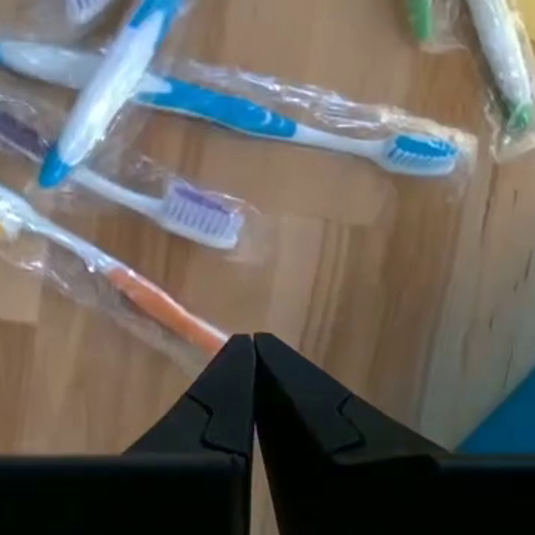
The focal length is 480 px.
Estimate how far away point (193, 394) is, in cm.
7.3
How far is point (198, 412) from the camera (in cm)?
6.7
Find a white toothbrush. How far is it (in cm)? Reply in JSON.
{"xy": [189, 213], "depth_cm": 17.7}
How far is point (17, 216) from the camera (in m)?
0.168
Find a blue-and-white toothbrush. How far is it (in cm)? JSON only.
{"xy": [419, 155], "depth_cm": 18.9}
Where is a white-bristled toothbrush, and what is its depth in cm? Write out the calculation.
Position in the image: (109, 89)
Opposite edges: (91, 79), (126, 101)
Span in the image = √((126 − 91)² + (101 − 79)²) = 41 px
Physical span ≈ 1.4 cm
Depth = focal length × physical span / span in the image = 480 × 1.4 / 41 = 16.4 cm
